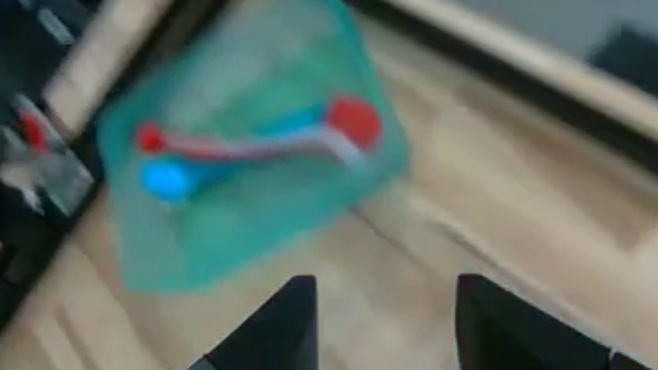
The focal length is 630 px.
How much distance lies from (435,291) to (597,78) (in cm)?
18.2

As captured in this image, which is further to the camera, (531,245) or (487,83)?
(487,83)

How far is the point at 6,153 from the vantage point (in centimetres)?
69.3

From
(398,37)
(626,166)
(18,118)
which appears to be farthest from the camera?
(18,118)

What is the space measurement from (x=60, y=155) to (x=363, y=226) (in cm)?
35.8

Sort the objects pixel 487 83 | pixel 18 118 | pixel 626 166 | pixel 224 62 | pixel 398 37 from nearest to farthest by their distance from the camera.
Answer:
pixel 626 166 → pixel 487 83 → pixel 398 37 → pixel 224 62 → pixel 18 118

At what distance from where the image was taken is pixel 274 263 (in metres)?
0.518

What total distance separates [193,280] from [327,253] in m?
0.122

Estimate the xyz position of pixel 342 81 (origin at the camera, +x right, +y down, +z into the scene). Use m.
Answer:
(0.012, -0.087, 0.533)

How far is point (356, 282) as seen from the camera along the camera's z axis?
0.476m

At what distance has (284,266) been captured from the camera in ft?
1.684

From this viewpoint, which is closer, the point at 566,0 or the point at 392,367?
the point at 392,367

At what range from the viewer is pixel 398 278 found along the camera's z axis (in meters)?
0.458

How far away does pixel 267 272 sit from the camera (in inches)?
20.43

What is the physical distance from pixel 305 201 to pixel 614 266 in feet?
0.755

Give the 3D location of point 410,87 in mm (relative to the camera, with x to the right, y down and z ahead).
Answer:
(65, -77, 502)

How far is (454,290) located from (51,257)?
441 mm

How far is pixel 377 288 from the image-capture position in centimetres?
46.4

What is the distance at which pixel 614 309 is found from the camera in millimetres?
380

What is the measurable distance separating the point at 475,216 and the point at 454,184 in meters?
0.031

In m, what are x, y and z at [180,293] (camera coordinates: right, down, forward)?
(-0.132, 0.097, 0.561)

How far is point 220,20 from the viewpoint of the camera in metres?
0.635

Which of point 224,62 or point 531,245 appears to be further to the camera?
point 224,62
